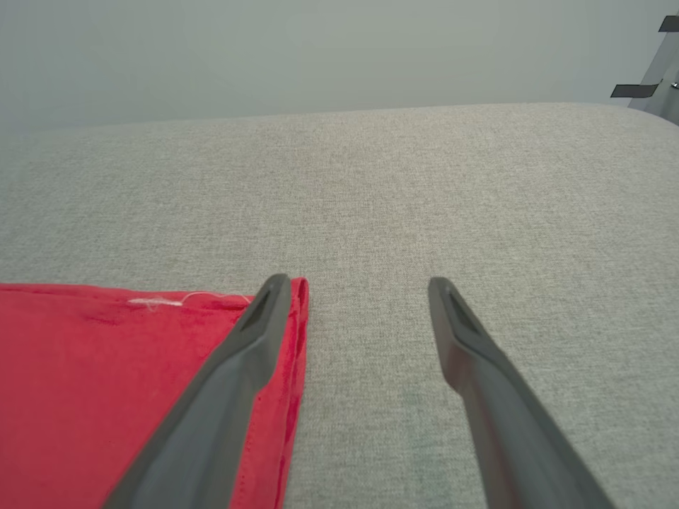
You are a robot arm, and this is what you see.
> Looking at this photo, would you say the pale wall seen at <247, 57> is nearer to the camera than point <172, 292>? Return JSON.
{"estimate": false}
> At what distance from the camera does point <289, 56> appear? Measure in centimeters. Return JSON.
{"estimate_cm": 48.8}
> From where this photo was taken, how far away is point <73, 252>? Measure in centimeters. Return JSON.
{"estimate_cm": 20.9}
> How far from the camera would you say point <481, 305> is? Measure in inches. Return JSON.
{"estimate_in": 6.8}
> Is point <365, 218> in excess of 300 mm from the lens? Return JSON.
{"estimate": false}
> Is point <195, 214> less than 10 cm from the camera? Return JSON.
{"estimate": false}
